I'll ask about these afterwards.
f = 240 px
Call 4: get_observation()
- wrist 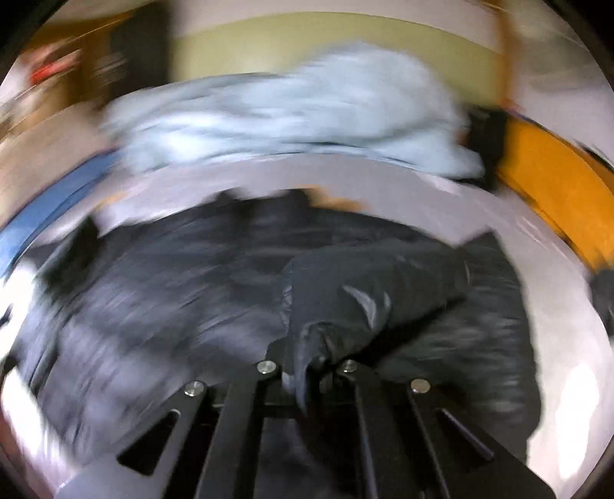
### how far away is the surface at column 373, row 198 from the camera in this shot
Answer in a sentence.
Along the camera's viewing axis, the surface at column 373, row 198 is 0.400 metres out.

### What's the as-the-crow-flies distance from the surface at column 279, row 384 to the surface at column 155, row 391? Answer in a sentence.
The surface at column 279, row 384 and the surface at column 155, row 391 sit about 0.139 metres from each other.

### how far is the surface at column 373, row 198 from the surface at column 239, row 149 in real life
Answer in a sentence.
The direct distance between the surface at column 239, row 149 and the surface at column 373, row 198 works out to 0.386 metres.

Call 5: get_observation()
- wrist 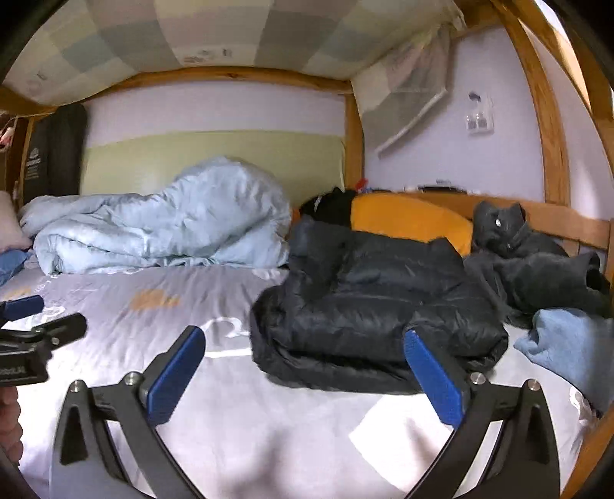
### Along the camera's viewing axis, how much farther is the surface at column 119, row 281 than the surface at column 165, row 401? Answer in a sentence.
Compared with the surface at column 165, row 401, the surface at column 119, row 281 is farther from the lens by 0.433 metres.

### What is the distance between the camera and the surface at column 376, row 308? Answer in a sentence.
The surface at column 376, row 308 has a depth from the camera of 0.192 metres.

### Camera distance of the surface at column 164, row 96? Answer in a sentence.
The depth of the surface at column 164, row 96 is 0.801 metres.

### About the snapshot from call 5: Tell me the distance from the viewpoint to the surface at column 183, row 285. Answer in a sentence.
Measured from the camera, the surface at column 183, row 285 is 0.515 metres away.

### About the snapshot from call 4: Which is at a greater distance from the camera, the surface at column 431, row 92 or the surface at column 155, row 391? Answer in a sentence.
Ranking the surface at column 431, row 92 and the surface at column 155, row 391 by depth, the farther comes out as the surface at column 431, row 92.

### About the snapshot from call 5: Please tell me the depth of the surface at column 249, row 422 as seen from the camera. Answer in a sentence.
Along the camera's viewing axis, the surface at column 249, row 422 is 0.161 metres out.

